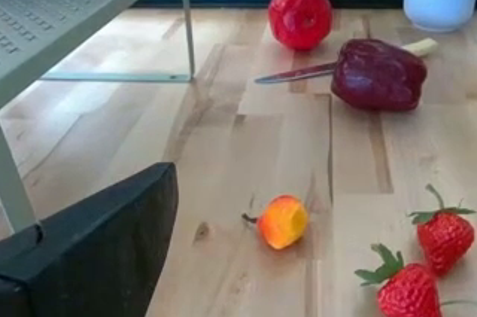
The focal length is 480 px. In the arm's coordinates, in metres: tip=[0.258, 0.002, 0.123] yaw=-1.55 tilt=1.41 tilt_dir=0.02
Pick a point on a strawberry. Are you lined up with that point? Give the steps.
Strawberry: pixel (409, 302)
Going straight down, the gripper lands: below the picture
Error right in the picture ≈ 0.044 m
Error up in the picture ≈ 0.079 m
Picture right, in the arm's axes = (cos(yaw), sin(yaw)) = (cos(-1.55), sin(-1.55)) = (0.021, -1.000)
Picture up, in the arm's axes = (-sin(yaw), cos(yaw)) = (1.000, 0.021)
Move = error right · picture right + error up · picture up = 0.044 · (0.021, -1.000) + 0.079 · (1.000, 0.021) = (0.080, -0.042) m
New position = tip + move = (0.258, 0.002) + (0.080, -0.042) = (0.338, -0.040) m
Length of the move = √(0.080² + (-0.042)²) = 0.090 m
Lined up (within 0.02 m)? 0.090 ≥ 0.02, so no
